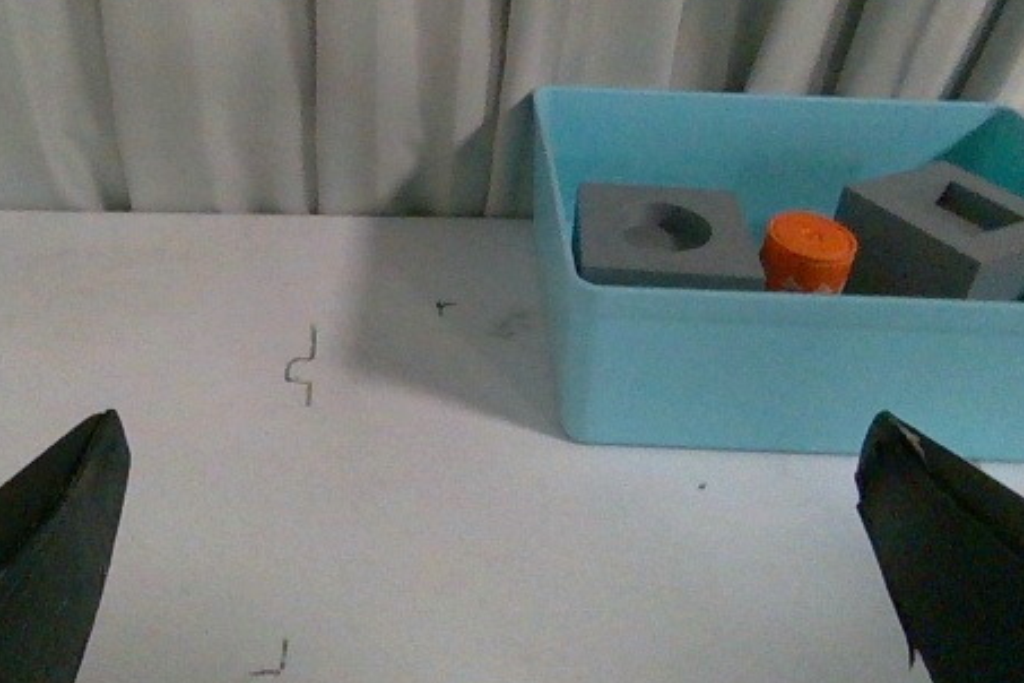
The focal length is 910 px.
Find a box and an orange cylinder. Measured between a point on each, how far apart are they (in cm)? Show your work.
Box: at (656, 365), depth ≈ 43.0 cm
Orange cylinder: at (808, 252), depth ≈ 47.6 cm
Offset across the image ≈ 10.8 cm
Depth offset = 47.6 − 43.0 = 4.6 cm
Distance = √(offset across the image² + depth offset²) = √(10.8² + 4.6²) = 11.7 cm
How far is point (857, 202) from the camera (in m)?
0.52
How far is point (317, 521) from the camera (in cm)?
42.5
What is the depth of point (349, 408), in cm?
48.9
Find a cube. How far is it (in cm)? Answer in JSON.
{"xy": [939, 229], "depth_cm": 49.3}
